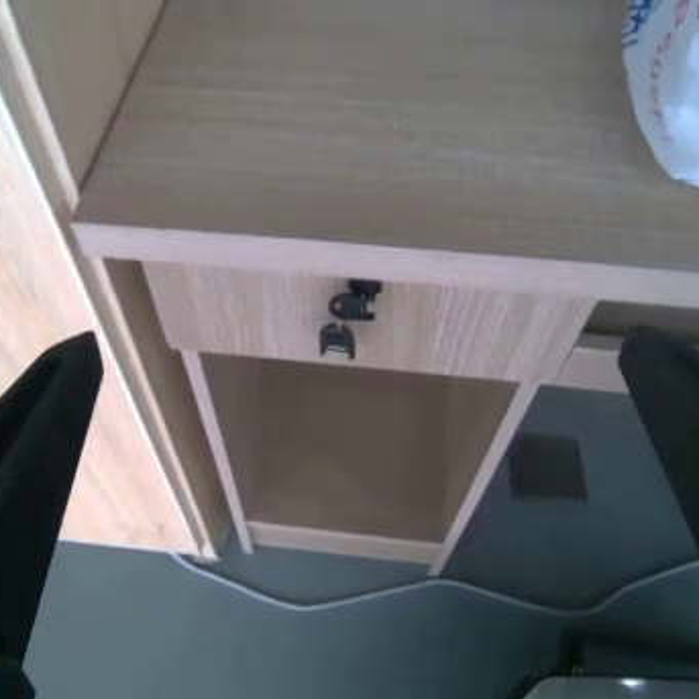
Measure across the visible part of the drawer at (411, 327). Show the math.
Actual size ~ 29.3 cm
Endpoints: (158, 305), (574, 342)
Apparent size = sqrt((574 - 158)**2 + (342 - 305)**2) = 418 px
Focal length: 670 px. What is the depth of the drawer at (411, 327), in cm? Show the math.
Depth = focal length * actual size / apparent size = 670 * 29.3 / 418 = 47.0 cm
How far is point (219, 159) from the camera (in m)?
0.426
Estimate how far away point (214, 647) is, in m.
0.935
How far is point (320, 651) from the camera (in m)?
0.928
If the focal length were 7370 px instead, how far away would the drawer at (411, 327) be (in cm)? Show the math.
Depth = focal length * actual size / apparent size = 7370 * 29.3 / 418 = 516.6 cm
